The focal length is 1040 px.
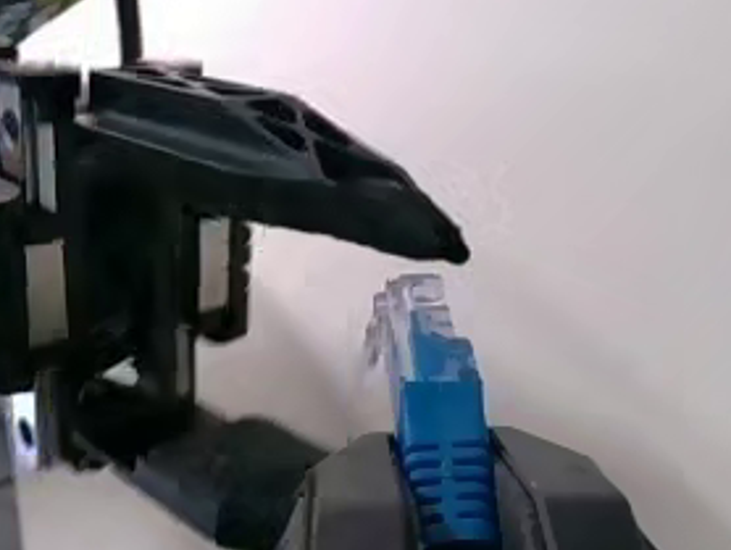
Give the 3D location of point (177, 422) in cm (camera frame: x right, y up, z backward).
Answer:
(-3.8, -3.0, -20.6)

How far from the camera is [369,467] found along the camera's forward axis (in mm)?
87

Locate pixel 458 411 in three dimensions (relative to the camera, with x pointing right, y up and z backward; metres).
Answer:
(0.008, -0.013, -0.094)

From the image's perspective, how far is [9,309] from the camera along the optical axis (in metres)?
0.18

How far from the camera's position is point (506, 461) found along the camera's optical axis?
0.288 feet

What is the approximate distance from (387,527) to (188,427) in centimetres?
13.6

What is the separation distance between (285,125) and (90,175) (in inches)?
1.69

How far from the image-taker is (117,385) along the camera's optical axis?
0.21 meters

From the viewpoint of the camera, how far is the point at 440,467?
0.09m

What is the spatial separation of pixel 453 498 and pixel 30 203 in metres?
0.12

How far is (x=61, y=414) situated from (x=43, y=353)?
0.02 m

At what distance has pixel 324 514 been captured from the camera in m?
0.08

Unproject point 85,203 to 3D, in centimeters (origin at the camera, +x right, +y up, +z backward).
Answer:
(-5.0, 1.2, -18.5)

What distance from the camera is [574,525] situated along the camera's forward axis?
7.3 centimetres

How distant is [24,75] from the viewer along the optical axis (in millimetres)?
179

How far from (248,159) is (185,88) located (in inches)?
0.81

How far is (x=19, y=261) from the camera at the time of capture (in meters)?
0.18

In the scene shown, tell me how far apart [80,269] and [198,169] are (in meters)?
0.04
